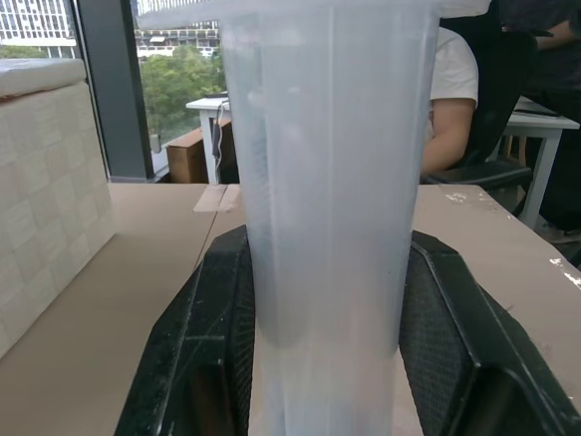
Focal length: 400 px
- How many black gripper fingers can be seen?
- There are two black gripper fingers.
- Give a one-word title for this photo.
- Grasp
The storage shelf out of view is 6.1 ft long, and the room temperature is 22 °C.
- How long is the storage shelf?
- 6.1 ft
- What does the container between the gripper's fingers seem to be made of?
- It seems to be made of translucent plastic.
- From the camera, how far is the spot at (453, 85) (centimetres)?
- 88.0 cm.
